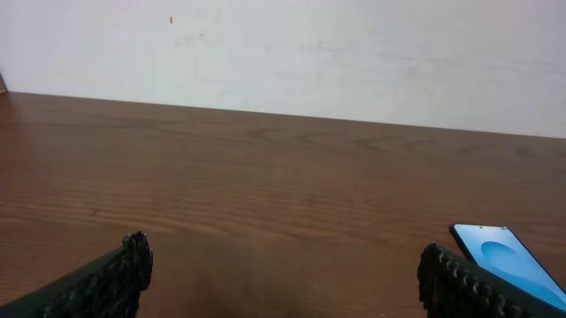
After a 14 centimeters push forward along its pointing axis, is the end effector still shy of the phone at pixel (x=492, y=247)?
yes
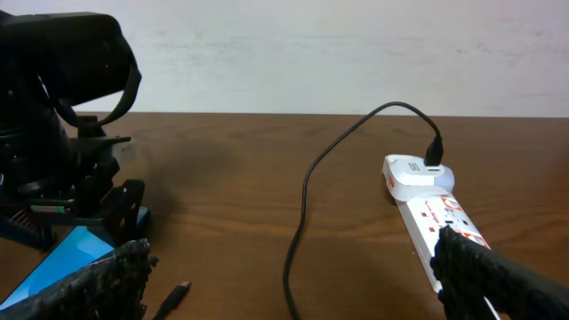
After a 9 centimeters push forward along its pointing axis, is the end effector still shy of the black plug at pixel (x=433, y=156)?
yes
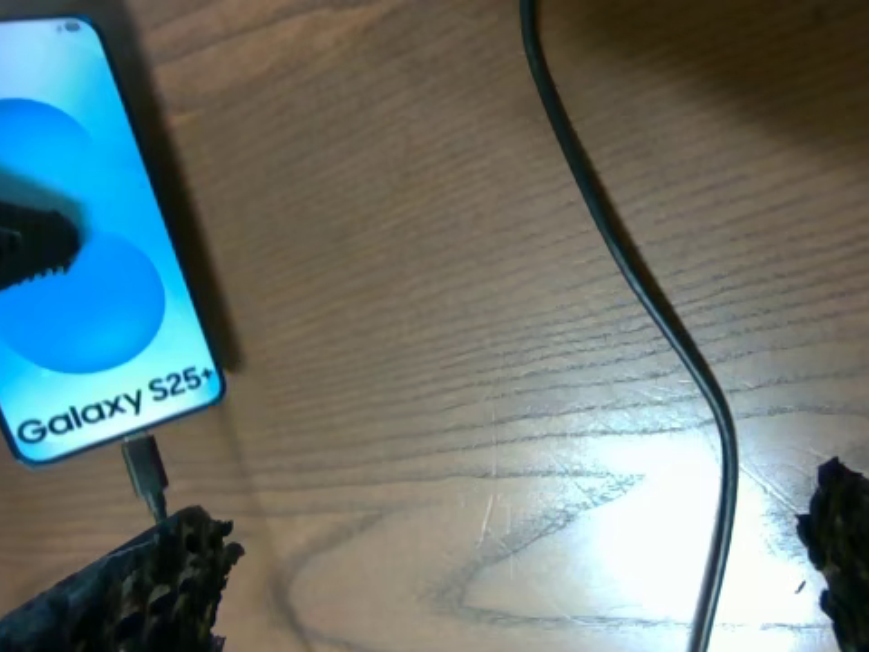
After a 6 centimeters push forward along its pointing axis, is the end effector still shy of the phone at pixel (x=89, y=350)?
yes
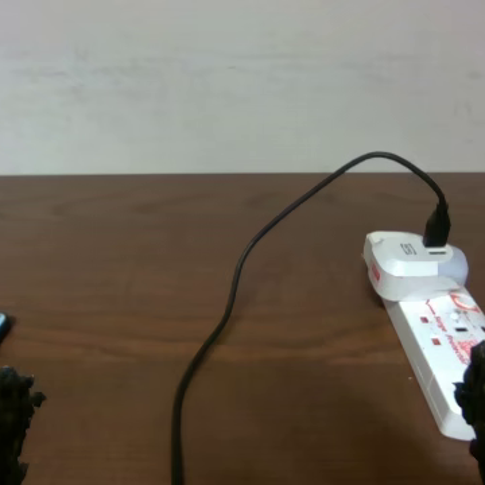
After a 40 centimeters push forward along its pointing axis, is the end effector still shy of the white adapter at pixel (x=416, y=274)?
no
